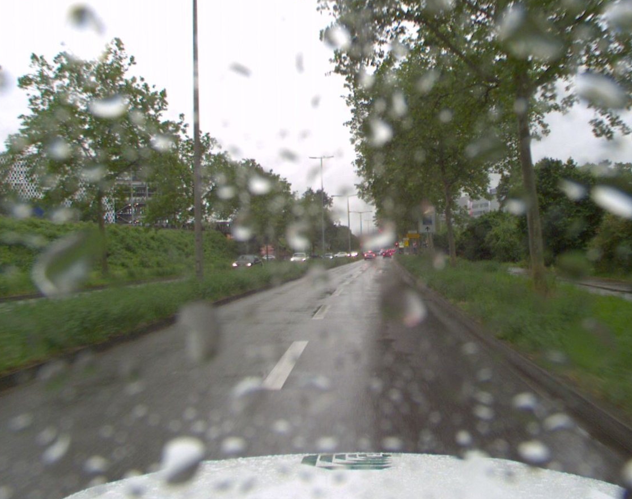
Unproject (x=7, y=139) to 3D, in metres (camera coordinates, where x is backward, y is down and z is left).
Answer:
(-28.33, -5.50, 15.46)

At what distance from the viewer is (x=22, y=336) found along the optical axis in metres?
7.42

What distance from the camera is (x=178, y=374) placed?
22.2 ft

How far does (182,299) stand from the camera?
507 inches

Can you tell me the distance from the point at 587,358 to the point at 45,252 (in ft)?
160

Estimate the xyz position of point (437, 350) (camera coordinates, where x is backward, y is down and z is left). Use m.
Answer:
(-8.06, 1.47, -1.81)

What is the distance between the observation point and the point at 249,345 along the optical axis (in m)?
8.90

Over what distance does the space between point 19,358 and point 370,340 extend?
4.93m

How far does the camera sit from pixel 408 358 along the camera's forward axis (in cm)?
743

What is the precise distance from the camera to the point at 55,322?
7.84 m

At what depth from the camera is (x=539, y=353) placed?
6730mm

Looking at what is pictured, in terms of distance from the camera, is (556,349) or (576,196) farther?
(576,196)

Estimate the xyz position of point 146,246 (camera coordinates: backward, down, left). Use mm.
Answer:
(-67541, -357, 20425)

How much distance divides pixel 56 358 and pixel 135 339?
2308mm

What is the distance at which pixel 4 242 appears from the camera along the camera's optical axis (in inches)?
1737

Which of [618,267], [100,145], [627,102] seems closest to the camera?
[627,102]

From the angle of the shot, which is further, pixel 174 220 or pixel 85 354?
pixel 174 220

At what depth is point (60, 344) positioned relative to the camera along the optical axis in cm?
773

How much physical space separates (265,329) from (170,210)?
36.1 metres

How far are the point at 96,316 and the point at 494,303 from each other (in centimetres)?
704

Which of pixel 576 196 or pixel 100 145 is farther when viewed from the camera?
pixel 576 196

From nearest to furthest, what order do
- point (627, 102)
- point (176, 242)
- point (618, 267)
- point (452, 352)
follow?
point (452, 352)
point (627, 102)
point (618, 267)
point (176, 242)

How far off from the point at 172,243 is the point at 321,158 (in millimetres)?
32160
